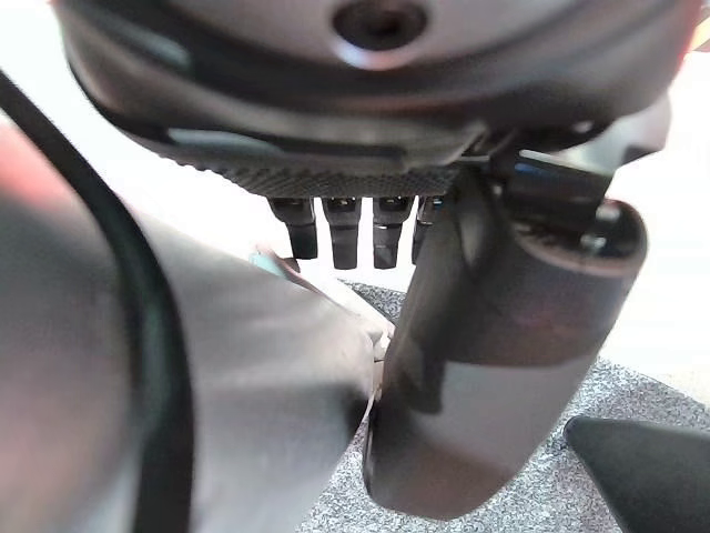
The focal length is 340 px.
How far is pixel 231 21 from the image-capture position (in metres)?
0.042

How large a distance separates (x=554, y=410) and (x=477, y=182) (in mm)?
61

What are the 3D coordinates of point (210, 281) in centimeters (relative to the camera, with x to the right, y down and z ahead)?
(-4.0, 0.0, 8.4)

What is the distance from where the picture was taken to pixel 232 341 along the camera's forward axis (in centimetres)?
7.9

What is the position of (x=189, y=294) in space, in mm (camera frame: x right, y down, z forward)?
(-40, 3, 74)

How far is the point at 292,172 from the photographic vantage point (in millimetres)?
67

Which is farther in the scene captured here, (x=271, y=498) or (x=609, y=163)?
(x=271, y=498)

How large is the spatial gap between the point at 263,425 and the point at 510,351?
0.059m

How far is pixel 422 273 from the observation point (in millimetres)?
82

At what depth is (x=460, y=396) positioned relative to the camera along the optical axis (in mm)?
85

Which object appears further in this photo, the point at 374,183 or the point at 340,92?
the point at 374,183

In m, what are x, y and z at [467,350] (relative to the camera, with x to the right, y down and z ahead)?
(0.022, 0.015, 0.076)

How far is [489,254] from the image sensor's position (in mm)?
62

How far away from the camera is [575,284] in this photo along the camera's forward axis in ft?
0.200

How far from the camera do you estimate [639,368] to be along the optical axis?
1.583ft

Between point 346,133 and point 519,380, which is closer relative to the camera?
point 346,133

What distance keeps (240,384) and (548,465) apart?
21.63 inches

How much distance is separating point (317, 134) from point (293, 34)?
0.045 ft

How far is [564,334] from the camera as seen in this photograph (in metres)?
0.069

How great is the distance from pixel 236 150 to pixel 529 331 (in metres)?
0.066

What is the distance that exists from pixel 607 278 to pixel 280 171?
6.4 centimetres
